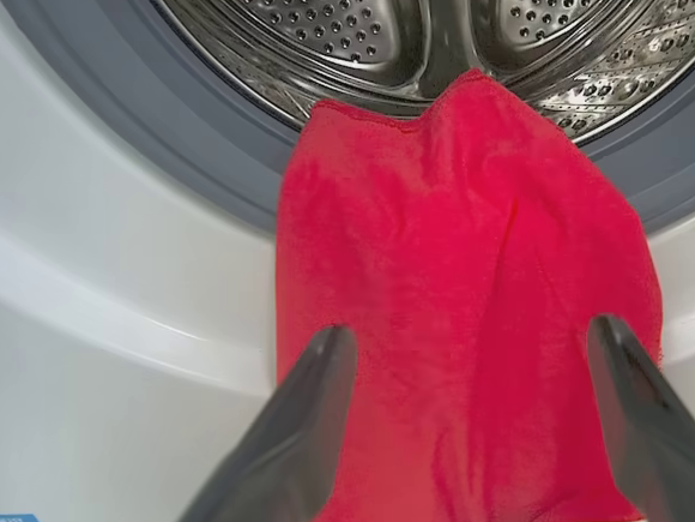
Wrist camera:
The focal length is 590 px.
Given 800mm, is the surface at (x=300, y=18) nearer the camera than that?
yep
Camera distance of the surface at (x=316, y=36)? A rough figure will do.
517mm
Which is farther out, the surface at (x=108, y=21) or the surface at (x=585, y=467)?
the surface at (x=585, y=467)
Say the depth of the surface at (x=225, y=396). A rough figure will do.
290mm
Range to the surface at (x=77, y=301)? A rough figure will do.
260mm
